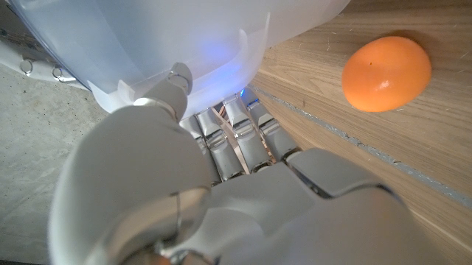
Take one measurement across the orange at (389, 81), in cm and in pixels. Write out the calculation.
Actual size ≈ 7.0 cm
Opposite edges: (370, 43), (401, 105)
Size in the image = √((401 − 370)² + (105 − 43)²) = 69 px
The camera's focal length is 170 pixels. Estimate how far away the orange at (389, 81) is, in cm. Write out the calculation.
Distance from the camera = focal length × actual size / size in the image = 170 × 7.0 / 69 = 17.2 cm
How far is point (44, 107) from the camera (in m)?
0.75
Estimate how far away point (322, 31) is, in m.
0.26
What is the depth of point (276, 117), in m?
0.57
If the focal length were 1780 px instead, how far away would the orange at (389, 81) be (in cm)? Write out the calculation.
Distance from the camera = focal length × actual size / size in the image = 1780 × 7.0 / 69 = 180.6 cm
